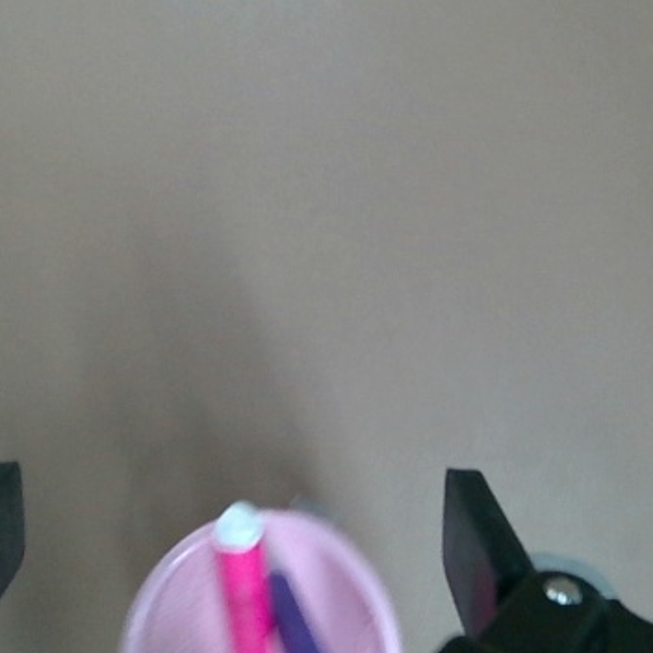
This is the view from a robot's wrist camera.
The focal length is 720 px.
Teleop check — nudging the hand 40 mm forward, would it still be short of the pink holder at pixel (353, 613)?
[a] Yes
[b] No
a
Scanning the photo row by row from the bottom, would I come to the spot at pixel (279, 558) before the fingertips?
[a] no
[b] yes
b
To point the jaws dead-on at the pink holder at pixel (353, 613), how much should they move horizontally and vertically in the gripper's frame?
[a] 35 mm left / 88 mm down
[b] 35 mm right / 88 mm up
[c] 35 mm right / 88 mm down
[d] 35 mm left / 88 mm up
c
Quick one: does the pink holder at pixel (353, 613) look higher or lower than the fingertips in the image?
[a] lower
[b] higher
a
